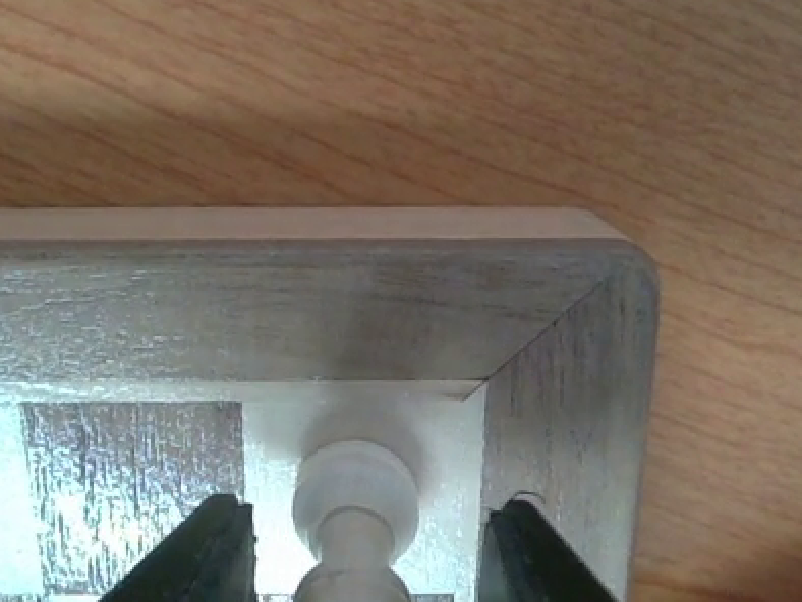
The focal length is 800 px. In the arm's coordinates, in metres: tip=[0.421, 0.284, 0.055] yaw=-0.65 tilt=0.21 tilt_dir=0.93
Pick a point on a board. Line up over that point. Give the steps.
Board: at (123, 302)
Going straight down, the gripper lands at: (376, 543)
Gap right in the picture ≈ -0.033 m
Gap up in the picture ≈ 0.027 m
Picture right, in the arm's axes = (cos(yaw), sin(yaw)) = (cos(-0.65), sin(-0.65)) = (0.796, -0.605)
Picture up, in the arm's axes = (-sin(yaw), cos(yaw)) = (0.605, 0.796)
Move = gap right × picture right + gap up × picture up = -0.033 × (0.796, -0.605) + 0.027 × (0.605, 0.796) = (-0.010, 0.041) m
New position = tip + move = (0.421, 0.284) + (-0.010, 0.041) = (0.411, 0.325) m
Length of the move = √((-0.010)² + 0.041²) = 0.042 m
Lined up before moving (within 0.02 m)? 0.042 ≥ 0.02, so no
